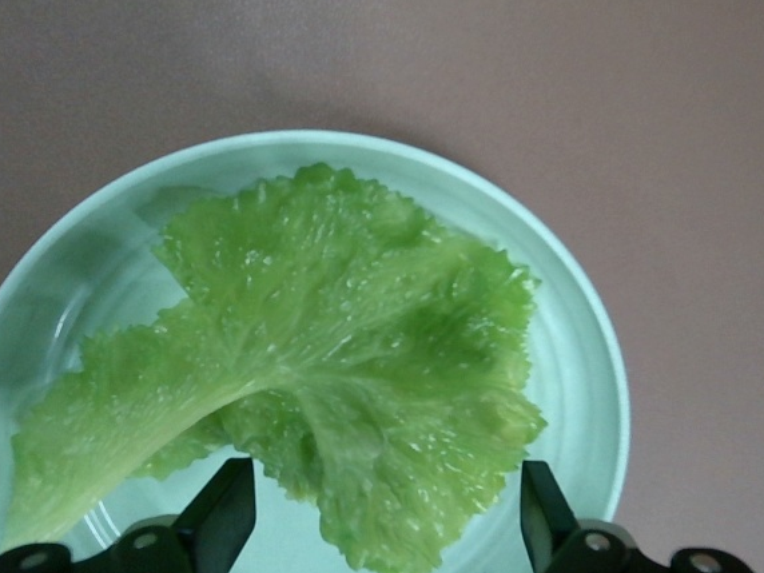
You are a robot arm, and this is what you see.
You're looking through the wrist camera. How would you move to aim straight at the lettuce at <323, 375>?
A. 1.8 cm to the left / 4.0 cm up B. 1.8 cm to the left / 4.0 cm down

A

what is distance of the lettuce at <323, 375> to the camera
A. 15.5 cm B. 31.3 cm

A

